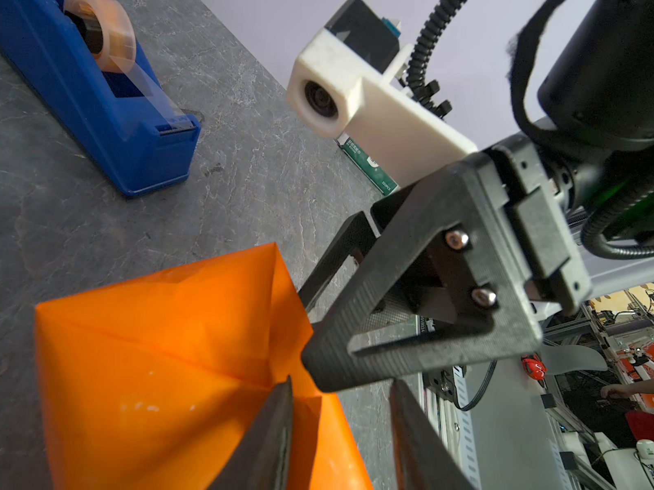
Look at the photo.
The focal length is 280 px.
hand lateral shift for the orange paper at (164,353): 0.053 m to the left.
